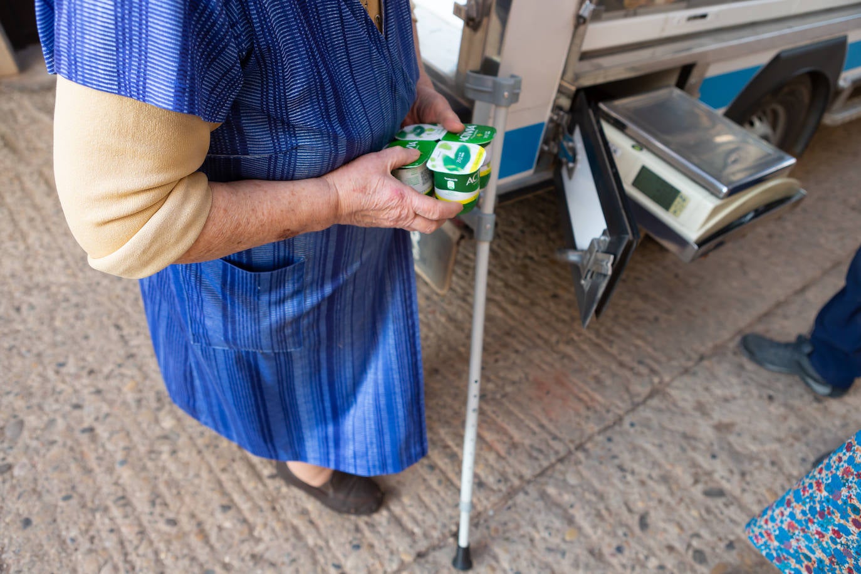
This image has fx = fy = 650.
### Say the depth of the grey sneaker.
A: 1516 mm
B: 2204 mm
C: 4653 mm
D: 3202 mm
A: 1516 mm

### Estimate how far from the lens the dark shoe at column 339, row 491 is.
A: 1173 mm
B: 549 mm
A: 1173 mm

### I'd like to know the distance between the beige knit sleeve at column 128, row 179 and the pack of yogurt cup at column 447, row 161.
A: 718 mm
B: 98 mm
C: 369 mm
D: 190 mm
C: 369 mm

### Tell me the distance from the viewpoint to the pack of yogurt cup.
A: 1680 mm
B: 804 mm
C: 1162 mm
B: 804 mm

### How far into the scene is the beige knit sleeve, counting from the camera?
A: 588 mm
B: 5226 mm
C: 2523 mm
D: 1218 mm
A: 588 mm

### At what distance from the camera does the green yogurt lid at column 456, row 158 appear?
A: 807 mm
B: 1399 mm
A: 807 mm

### Need to know the nearer one: the surface at column 641, row 296 or the surface at column 705, row 15.
A: the surface at column 641, row 296
B: the surface at column 705, row 15
B: the surface at column 705, row 15

### What's the as-the-crow-flies distance from the green yogurt lid at column 456, row 158 to the surface at column 178, row 103?
A: 548 mm
B: 352 mm
C: 145 mm
D: 226 mm
B: 352 mm

